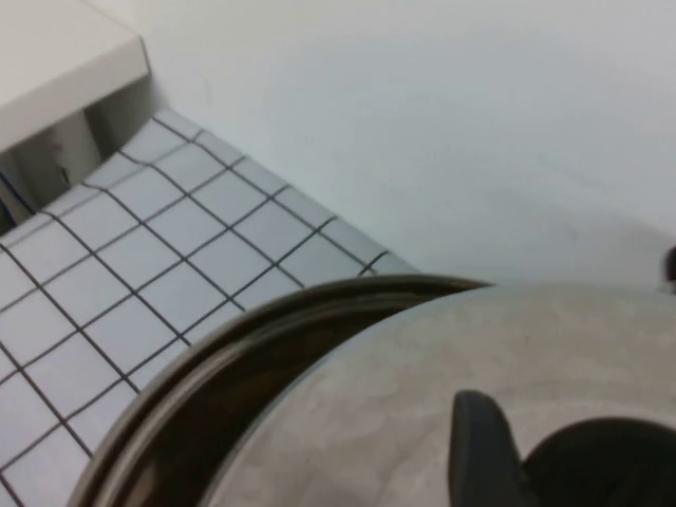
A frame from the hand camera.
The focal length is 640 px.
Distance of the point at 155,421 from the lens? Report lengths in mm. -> 232
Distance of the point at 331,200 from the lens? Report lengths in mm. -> 473
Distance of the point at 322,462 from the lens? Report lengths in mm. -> 174
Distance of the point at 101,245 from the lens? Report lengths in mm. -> 456
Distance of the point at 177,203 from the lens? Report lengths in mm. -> 486
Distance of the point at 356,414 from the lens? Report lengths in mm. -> 178
